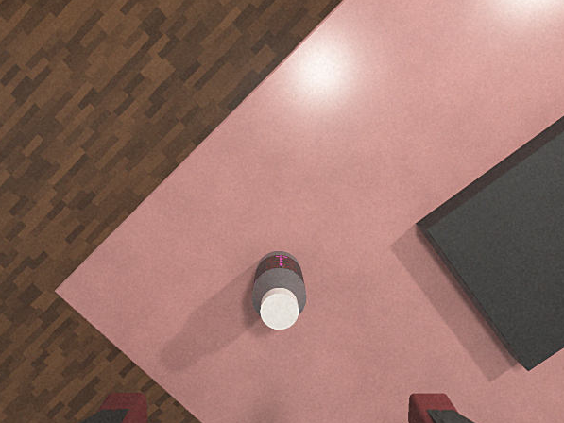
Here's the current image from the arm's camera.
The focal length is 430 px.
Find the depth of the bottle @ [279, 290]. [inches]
It's roughly 13 inches from the lens.

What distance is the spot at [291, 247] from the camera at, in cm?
I'd estimate 43 centimeters.

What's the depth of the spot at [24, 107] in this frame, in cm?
Around 131 centimeters.

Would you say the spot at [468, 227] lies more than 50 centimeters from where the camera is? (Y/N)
N.

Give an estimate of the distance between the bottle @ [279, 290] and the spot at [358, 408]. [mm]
About 208 millimeters, straight-line.

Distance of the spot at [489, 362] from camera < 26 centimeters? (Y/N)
N.

